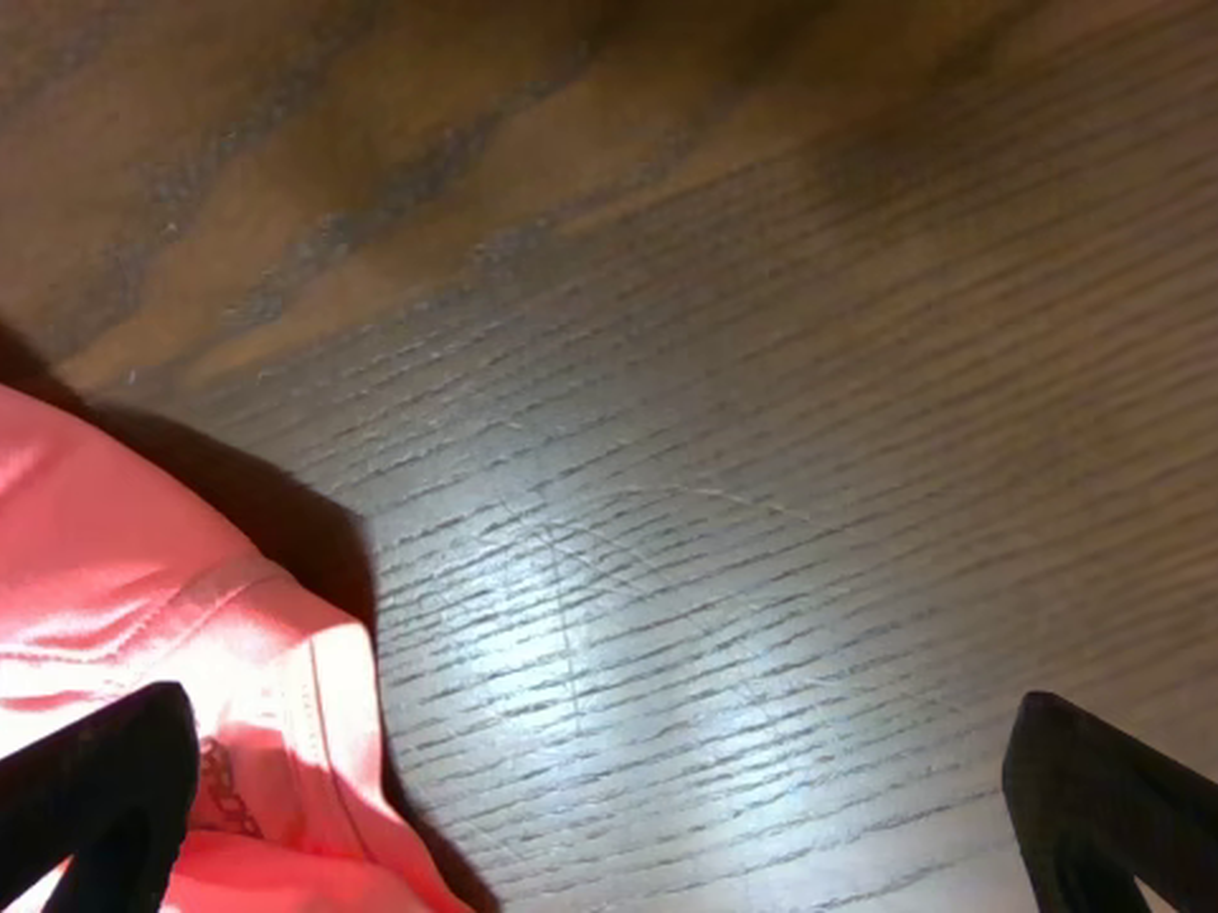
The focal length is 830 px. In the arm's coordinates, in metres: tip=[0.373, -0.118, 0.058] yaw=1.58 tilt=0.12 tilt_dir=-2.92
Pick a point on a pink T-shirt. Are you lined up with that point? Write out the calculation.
Pink T-shirt: pixel (29, 582)
Where the gripper would land: (609, 523)
Error right in the image ≈ -0.097 m
Error up in the image ≈ -0.001 m
Image right, in the arm's axes = (cos(yaw), sin(yaw)) = (cos(1.58), sin(1.58)) = (-0.009, 1.000)
Image up, in the arm's axes = (-sin(yaw), cos(yaw)) = (-1.000, -0.009)
Move = error right × image right + error up × image up = -0.097 × (-0.009, 1.000) + (-0.001) × (-1.000, -0.009) = (0.002, -0.097) m
New position = tip + move = (0.373, -0.118) + (0.002, -0.097) = (0.375, -0.215) m
Length of the move = √(0.002² + (-0.097)²) = 0.097 m
Lined up (within 0.02 m)? 0.097 ≥ 0.02, so no
